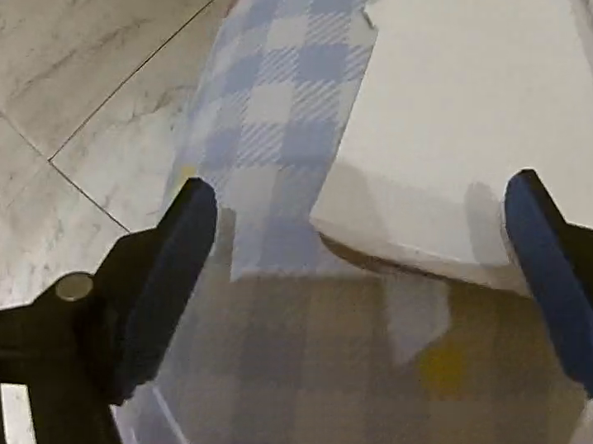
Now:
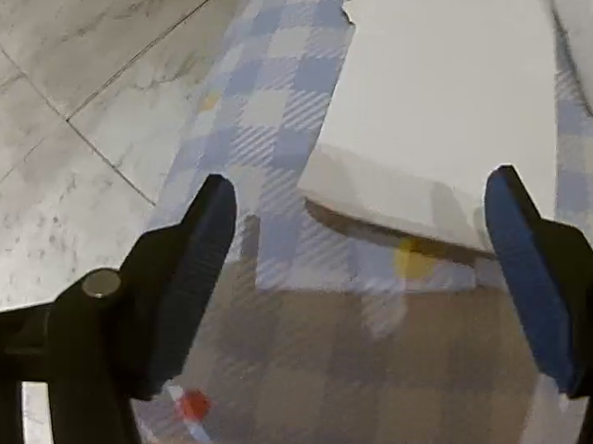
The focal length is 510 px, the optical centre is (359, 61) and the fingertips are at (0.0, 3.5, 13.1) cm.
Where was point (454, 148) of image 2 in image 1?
[488, 169]
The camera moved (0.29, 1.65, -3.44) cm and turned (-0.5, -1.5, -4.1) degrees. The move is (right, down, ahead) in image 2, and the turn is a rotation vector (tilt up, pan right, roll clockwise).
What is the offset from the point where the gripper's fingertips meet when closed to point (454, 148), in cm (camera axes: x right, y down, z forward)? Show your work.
Same point in image 1: (488, 169)
Lens distortion: too large to triangulate
Depth by eye ≈ 16.4 cm
Right of the camera = (x - centre x) · depth / focal length = (454 - 359) · 16.4 / 510 = 3.1 cm
Down from the camera = (y - centre y) · depth / focal length = (148 - 61) · 16.4 / 510 = 2.8 cm
From the fingertips = (right, down, depth) - fingertips = (3.1, 2.8, 16.4) - (0.0, 3.5, 13.1) = (3.1, -0.7, 3.3) cm
Between the fingers? no
